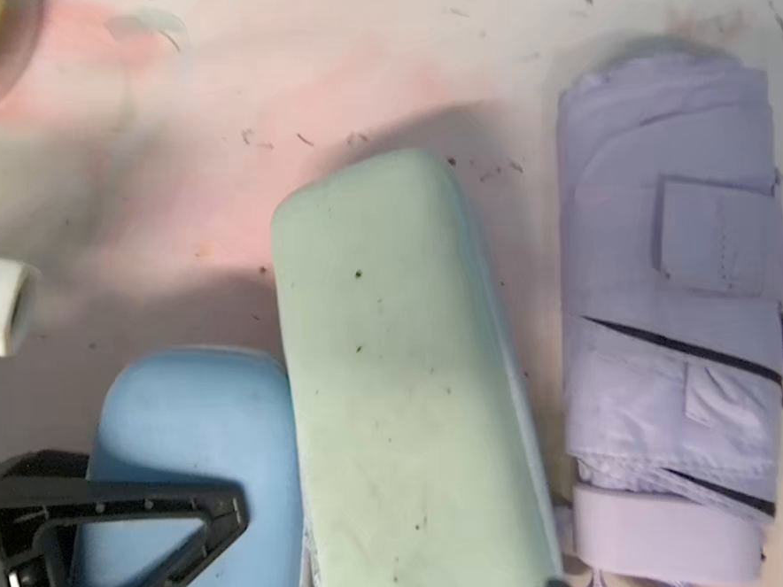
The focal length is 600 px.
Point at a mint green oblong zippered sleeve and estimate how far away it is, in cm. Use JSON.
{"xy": [401, 435], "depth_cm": 19.7}
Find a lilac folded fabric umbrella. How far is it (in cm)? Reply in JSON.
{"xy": [676, 324], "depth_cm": 18.7}
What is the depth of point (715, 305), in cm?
18.4
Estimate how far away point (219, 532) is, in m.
0.204
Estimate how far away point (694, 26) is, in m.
0.238
